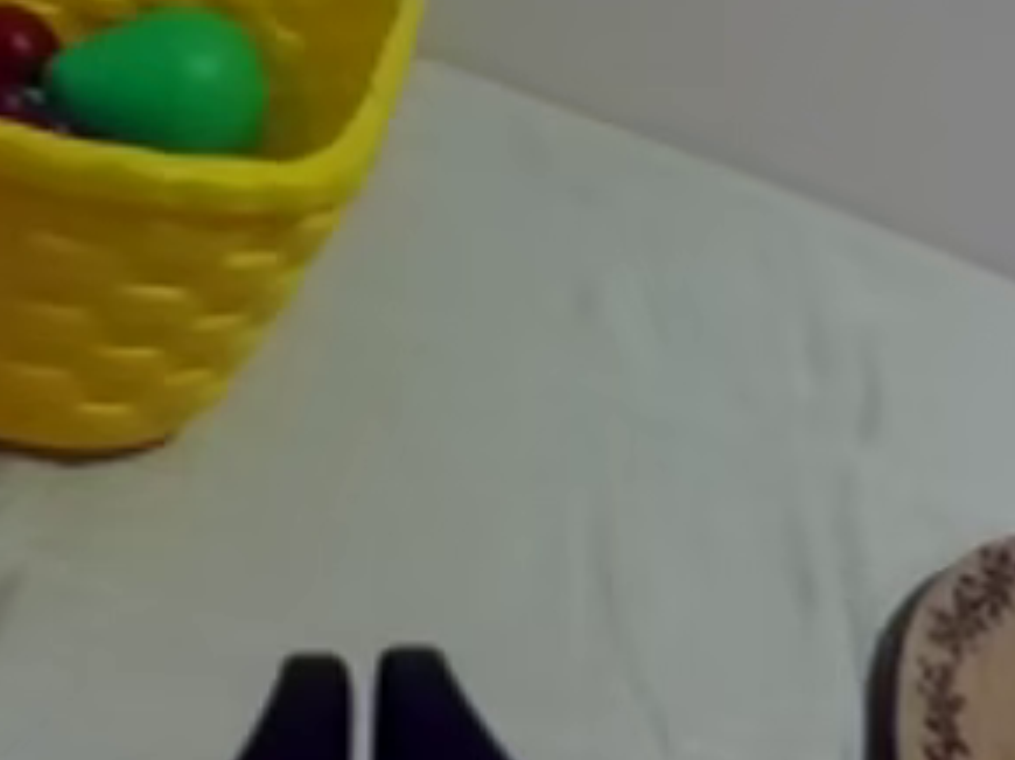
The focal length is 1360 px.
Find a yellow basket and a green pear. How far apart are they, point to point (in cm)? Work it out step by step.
Yellow basket: at (33, 274), depth ≈ 33.5 cm
Green pear: at (155, 85), depth ≈ 44.8 cm
Offset across the image ≈ 7.1 cm
Depth offset = 44.8 − 33.5 = 11.3 cm
Straight-line distance = √(offset across the image² + depth offset²) = √(7.1² + 11.3²) = 13.3 cm
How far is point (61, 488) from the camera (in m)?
0.383
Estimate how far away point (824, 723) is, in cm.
36.9
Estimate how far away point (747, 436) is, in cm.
47.4
